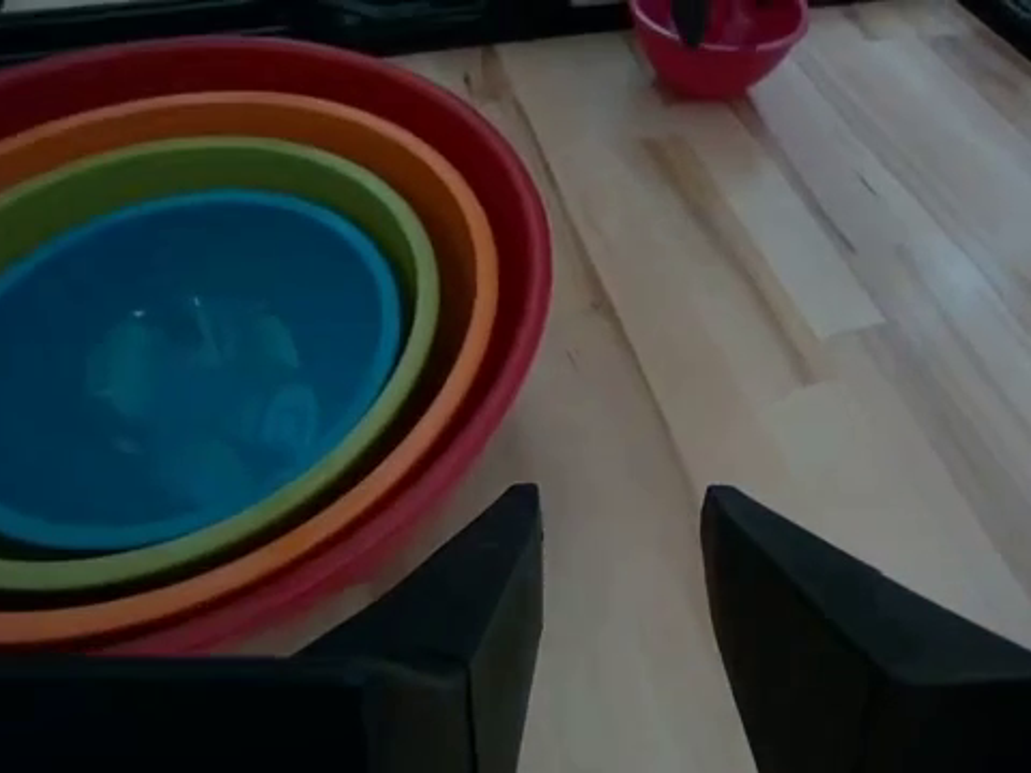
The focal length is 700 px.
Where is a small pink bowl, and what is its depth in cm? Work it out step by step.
Position in the image: (709, 71)
Opposite edges: (643, 49), (791, 49)
Apparent span = 791 - 643 = 148 px
Real span ~ 9.3 cm
Distance from the camera = focal length * real span / apparent span = 700 * 9.3 / 148 = 44.0 cm
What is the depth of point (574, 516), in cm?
29.4
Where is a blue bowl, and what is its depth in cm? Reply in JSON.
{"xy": [160, 366], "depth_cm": 28.8}
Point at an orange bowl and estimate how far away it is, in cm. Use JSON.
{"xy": [323, 125], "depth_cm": 28.9}
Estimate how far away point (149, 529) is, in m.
0.189
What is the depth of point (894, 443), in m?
0.319
